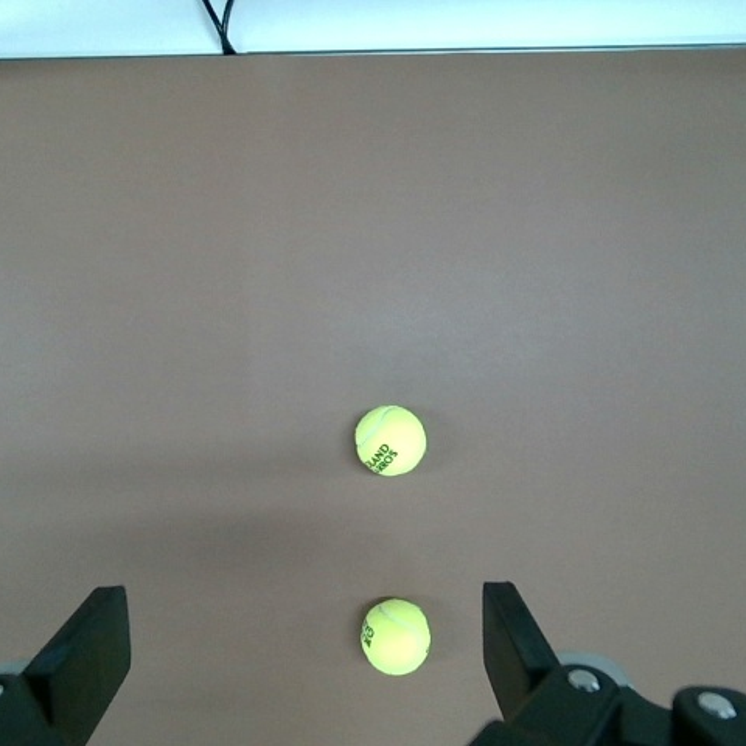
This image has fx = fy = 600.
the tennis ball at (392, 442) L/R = right
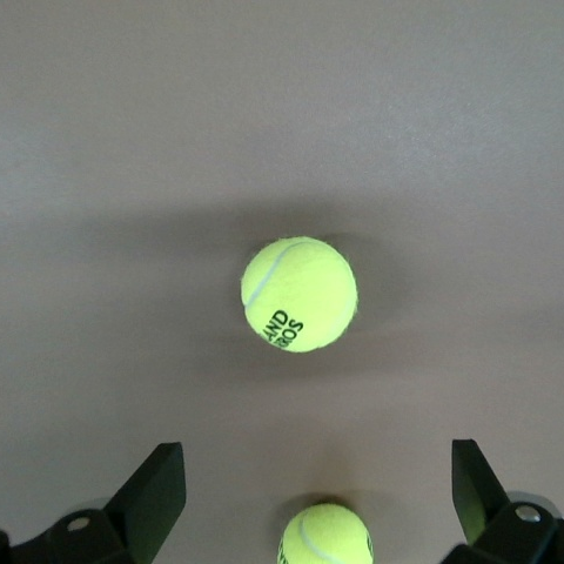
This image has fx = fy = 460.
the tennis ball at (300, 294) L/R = left
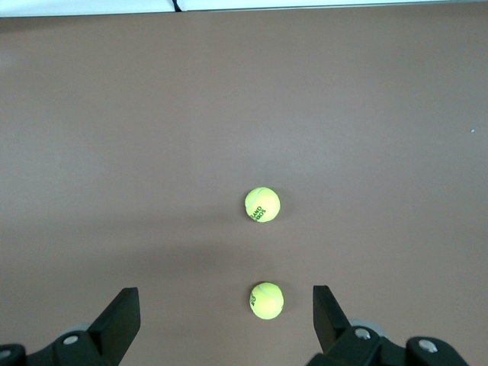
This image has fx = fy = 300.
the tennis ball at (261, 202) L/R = right
